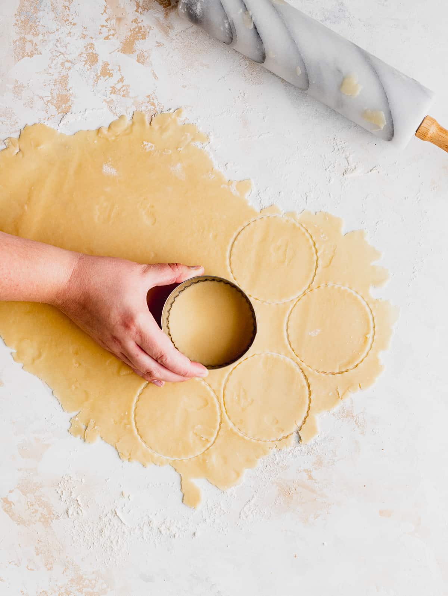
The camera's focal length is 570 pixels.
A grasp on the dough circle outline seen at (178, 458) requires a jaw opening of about 8.3 cm.
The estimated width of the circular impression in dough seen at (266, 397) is 8.3 cm.
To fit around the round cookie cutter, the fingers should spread 8.7 cm.
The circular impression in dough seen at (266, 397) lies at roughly 54.1 cm from the camera.
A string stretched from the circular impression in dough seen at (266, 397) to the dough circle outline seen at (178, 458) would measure 10.3 cm.
